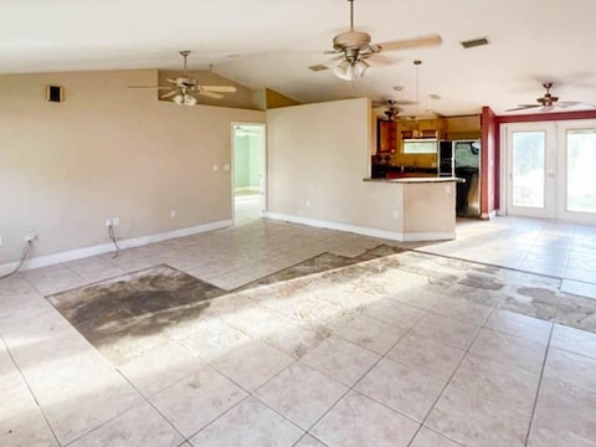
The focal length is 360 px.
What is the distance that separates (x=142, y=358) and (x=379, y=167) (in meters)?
6.89

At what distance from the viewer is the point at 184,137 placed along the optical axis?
6497 millimetres

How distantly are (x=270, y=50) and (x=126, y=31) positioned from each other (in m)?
2.76

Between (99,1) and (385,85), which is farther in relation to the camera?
(385,85)

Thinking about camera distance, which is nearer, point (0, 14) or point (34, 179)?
point (0, 14)

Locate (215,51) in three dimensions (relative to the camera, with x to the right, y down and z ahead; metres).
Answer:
(-1.15, -2.38, 5.02)

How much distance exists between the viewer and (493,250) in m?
5.52

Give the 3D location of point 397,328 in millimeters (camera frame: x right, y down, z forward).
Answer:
(825, 869, 3028)

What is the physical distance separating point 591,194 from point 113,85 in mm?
9339

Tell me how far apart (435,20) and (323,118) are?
125 inches

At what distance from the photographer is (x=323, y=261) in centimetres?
499

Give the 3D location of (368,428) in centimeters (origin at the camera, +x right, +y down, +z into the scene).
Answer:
(37, 108, 192)

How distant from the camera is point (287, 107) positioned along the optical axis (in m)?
7.92

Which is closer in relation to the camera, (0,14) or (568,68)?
(0,14)

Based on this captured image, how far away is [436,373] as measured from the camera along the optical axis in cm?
241

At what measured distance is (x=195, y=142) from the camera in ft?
21.9

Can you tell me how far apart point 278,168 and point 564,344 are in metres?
6.19

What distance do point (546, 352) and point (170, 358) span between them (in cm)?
271

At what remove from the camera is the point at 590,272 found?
14.7ft

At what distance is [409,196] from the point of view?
6150 millimetres

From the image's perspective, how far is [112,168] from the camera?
553 centimetres

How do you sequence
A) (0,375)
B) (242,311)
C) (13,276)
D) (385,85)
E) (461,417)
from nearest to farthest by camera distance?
1. (461,417)
2. (0,375)
3. (242,311)
4. (13,276)
5. (385,85)

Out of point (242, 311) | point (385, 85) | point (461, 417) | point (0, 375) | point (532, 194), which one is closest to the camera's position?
point (461, 417)
